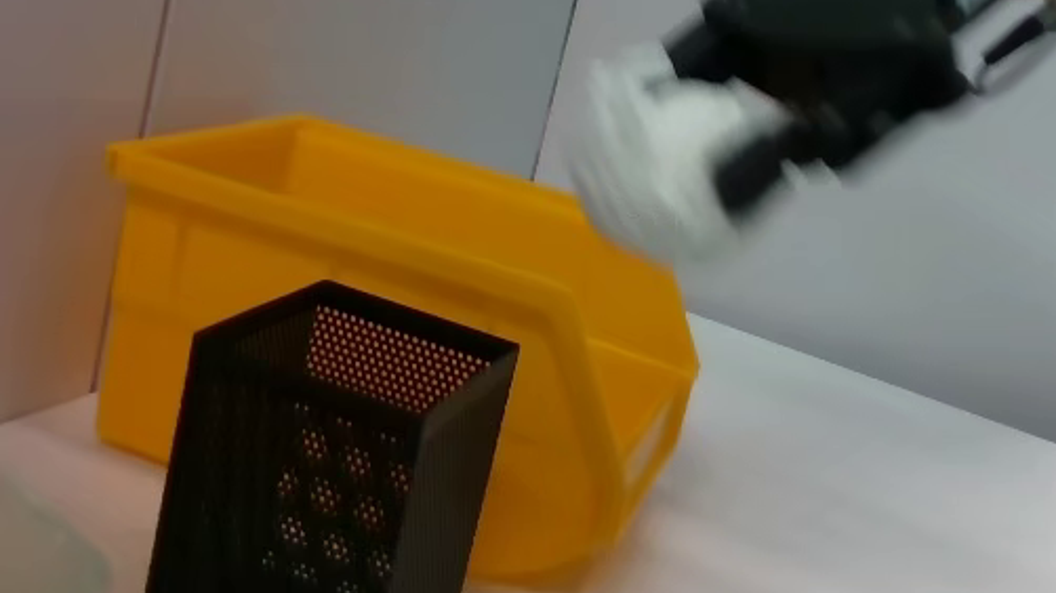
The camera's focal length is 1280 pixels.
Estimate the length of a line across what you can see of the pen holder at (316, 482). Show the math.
True size ~ 9.6 cm
Edges: (174, 443), (482, 501)
Size in pixels = sqrt((482 - 174)**2 + (501 - 443)**2) = 313 px
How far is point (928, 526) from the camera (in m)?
0.627
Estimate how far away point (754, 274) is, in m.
0.892
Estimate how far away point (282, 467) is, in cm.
35.5
